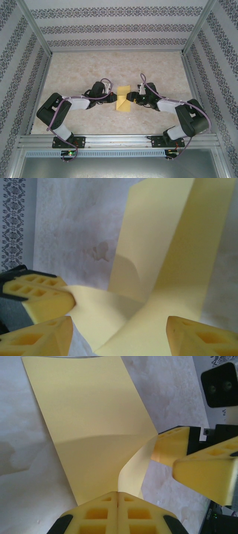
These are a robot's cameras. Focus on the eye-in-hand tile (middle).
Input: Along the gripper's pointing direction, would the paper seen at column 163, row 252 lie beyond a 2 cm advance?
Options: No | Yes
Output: Yes
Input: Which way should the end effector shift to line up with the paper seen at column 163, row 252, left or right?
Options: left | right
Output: right
